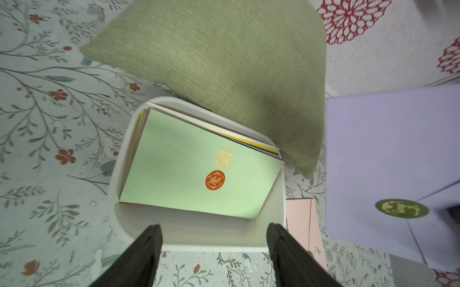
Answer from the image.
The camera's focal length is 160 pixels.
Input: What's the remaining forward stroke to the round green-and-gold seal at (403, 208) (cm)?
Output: The round green-and-gold seal at (403, 208) is 2.5cm ahead.
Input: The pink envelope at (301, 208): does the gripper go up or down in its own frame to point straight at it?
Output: The gripper should go down.
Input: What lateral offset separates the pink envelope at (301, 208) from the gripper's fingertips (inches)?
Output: Best guess: 7.2in right.
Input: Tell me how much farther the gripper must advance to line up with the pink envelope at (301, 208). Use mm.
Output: Something like 193mm.
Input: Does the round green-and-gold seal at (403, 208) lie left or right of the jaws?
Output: Right, as far as I can tell.
